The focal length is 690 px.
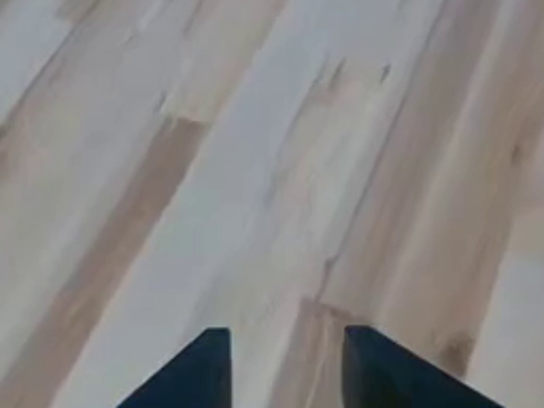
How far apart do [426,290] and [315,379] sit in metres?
0.071

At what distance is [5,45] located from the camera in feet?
1.534

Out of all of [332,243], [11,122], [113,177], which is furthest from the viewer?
[11,122]

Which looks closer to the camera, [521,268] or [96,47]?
[521,268]

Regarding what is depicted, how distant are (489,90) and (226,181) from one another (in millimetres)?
161

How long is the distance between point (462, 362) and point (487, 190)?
9.8 centimetres

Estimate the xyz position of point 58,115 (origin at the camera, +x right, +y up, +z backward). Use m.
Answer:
(-0.134, 0.055, -0.426)

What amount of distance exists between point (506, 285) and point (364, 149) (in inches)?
4.23

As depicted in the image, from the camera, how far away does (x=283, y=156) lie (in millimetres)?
394

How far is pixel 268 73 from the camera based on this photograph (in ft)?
1.413

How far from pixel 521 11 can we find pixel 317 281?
224mm

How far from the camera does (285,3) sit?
46.4cm

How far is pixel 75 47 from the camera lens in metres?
0.460

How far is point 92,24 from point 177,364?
0.423 metres

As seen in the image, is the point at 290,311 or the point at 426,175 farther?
the point at 426,175

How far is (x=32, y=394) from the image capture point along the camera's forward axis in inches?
12.83

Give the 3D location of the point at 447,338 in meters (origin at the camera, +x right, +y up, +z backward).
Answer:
(0.082, -0.063, -0.325)

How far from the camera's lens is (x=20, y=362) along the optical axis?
1.102 feet

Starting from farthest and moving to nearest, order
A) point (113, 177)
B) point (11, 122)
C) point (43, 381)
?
point (11, 122)
point (113, 177)
point (43, 381)

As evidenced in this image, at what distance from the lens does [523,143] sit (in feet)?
1.258

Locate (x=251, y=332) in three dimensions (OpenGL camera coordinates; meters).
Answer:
(-0.010, -0.063, -0.335)

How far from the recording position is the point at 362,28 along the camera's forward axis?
44.5 cm

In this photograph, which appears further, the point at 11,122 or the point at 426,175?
the point at 11,122
